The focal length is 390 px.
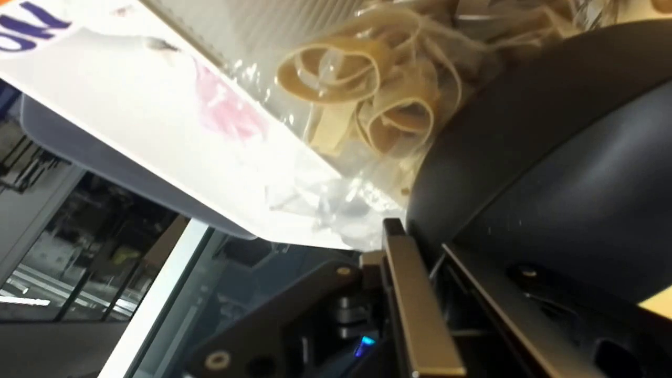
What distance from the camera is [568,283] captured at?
0.11 m

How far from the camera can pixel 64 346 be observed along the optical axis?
4.24 metres

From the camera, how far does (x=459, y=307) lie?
0.11 metres

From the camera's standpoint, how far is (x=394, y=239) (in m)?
0.13

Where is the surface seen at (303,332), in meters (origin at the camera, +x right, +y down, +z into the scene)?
(-0.009, 0.036, 0.099)

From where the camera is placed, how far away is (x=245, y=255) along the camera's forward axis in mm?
3067

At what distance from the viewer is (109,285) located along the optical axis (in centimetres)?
452.2

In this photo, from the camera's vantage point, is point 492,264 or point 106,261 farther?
point 106,261

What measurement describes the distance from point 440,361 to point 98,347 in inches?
216.75

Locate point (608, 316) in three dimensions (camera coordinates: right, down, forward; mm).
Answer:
(65, 30, 93)

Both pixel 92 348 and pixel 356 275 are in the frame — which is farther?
pixel 92 348

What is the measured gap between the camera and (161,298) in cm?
199.2

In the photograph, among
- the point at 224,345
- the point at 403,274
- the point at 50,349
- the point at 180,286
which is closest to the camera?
the point at 224,345

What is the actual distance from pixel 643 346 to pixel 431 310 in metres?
0.05

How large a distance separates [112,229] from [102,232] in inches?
3.95

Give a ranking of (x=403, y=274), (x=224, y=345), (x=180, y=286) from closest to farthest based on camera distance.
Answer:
1. (x=224, y=345)
2. (x=403, y=274)
3. (x=180, y=286)

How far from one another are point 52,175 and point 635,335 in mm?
5100

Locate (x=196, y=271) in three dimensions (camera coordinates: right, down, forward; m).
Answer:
(-0.833, 0.474, 2.269)

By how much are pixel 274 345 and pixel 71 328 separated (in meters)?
5.58

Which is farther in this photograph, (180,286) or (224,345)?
(180,286)

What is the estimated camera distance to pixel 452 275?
0.12 meters

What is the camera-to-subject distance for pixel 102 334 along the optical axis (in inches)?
182.97

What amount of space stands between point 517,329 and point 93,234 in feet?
17.51
